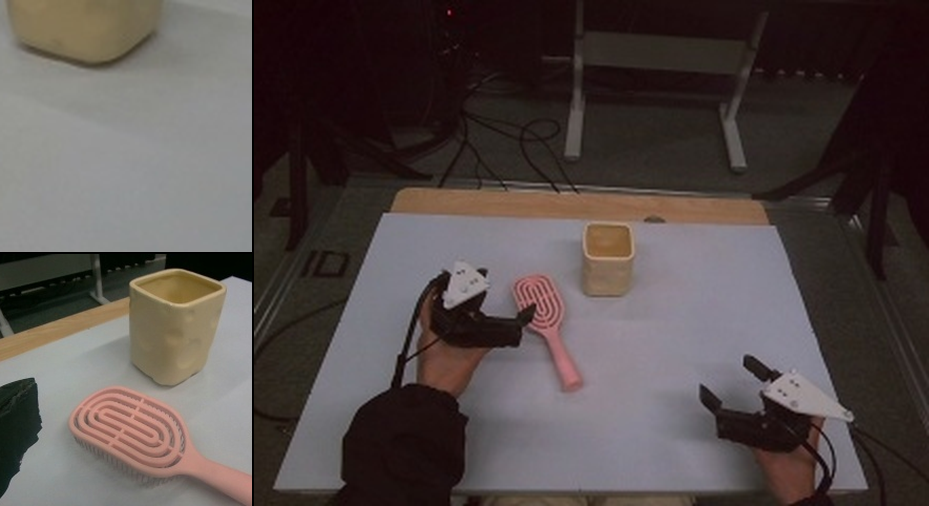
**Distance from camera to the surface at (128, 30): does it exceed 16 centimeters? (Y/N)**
Y

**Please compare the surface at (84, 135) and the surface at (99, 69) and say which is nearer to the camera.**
the surface at (84, 135)

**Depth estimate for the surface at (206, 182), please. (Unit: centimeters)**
24.0 centimeters

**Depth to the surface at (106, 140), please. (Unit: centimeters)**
26.5 centimeters

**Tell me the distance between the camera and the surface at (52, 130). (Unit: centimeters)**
27.1 centimeters

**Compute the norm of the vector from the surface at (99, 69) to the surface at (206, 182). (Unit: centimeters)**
11.8 centimeters

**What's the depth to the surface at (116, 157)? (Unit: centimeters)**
25.3 centimeters

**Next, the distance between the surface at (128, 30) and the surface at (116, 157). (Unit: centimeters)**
9.9 centimeters

